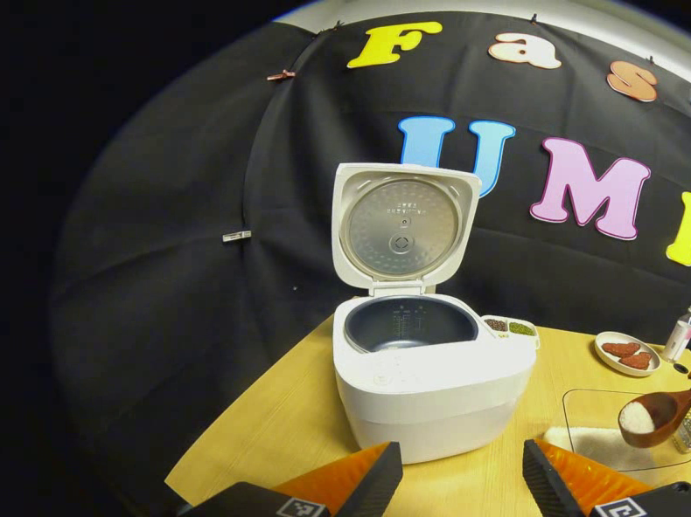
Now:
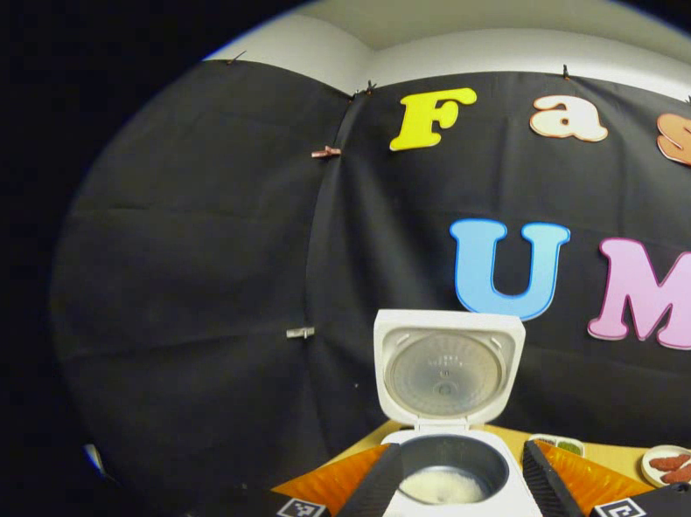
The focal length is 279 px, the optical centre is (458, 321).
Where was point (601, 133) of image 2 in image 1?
[555, 63]
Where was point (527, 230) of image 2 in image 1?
[475, 126]
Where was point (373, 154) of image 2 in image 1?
[329, 71]
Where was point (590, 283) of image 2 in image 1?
[533, 173]
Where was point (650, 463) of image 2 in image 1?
[603, 347]
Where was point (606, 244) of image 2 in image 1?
[549, 142]
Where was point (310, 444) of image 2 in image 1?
[254, 365]
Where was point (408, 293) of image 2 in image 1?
hidden
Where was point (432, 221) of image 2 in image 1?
[381, 121]
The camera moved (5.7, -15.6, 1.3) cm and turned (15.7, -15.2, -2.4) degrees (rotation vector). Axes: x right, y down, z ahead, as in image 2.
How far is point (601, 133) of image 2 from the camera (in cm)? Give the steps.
Match in image 1: (555, 63)
Lens distortion: too large to triangulate
Estimated depth: about 57.4 cm
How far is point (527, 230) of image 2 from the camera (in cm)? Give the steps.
Match in image 1: (475, 126)
Lens distortion: too large to triangulate
Estimated depth: about 70.1 cm
